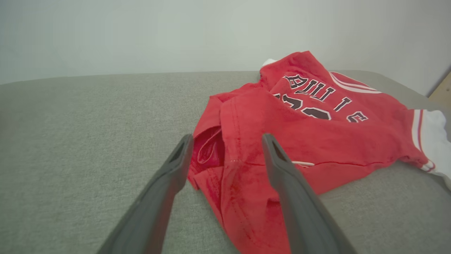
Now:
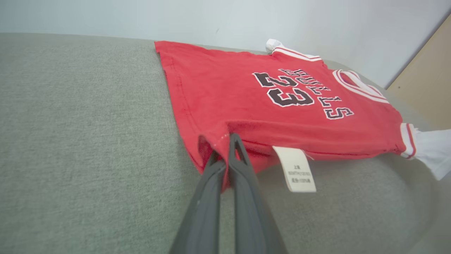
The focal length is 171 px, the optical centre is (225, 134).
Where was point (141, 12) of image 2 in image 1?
[161, 43]
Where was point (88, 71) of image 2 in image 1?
[103, 123]
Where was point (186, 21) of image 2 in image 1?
[206, 47]
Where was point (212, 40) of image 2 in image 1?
[233, 62]
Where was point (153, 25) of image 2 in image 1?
[174, 55]
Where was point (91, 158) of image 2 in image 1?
[94, 241]
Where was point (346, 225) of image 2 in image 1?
out of view
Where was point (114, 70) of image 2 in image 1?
[128, 120]
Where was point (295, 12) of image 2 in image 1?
[321, 24]
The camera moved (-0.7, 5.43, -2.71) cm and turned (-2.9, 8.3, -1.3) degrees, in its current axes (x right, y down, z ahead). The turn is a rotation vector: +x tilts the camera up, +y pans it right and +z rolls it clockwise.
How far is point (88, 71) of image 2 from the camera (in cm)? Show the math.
In image 1: (103, 123)
Lens distortion: too large to triangulate
Depth ≈ 21.7 cm
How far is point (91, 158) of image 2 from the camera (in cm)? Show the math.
In image 1: (94, 241)
Lens distortion: too large to triangulate
Depth ≈ 14.2 cm
